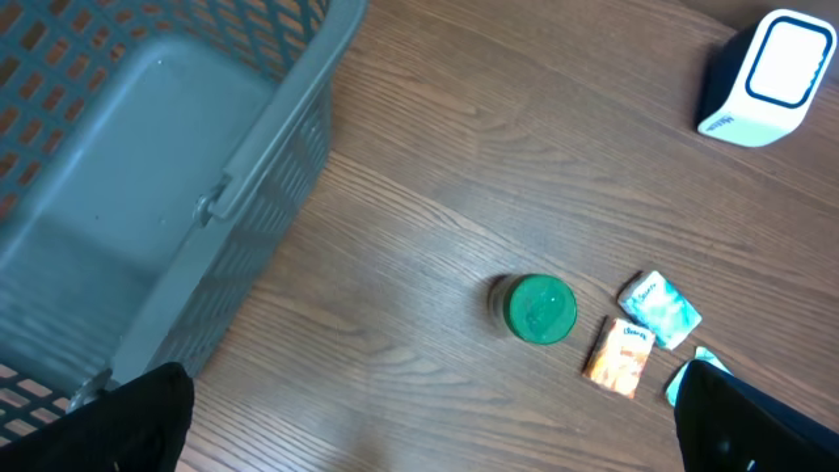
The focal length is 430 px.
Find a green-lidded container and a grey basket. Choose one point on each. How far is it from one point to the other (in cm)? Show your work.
Green-lidded container: pixel (531, 299), depth ≈ 39.5 cm
Grey basket: pixel (167, 92), depth ≈ 47.0 cm
Offset in the image plane ≈ 44.3 cm
Depth offset = 47.0 − 39.5 = 7.5 cm
Straight-line distance = √(offset in the image plane² + depth offset²) = √(44.3² + 7.5²) = 44.9 cm
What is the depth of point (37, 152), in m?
0.417
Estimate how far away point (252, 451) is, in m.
0.442
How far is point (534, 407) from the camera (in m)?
0.469
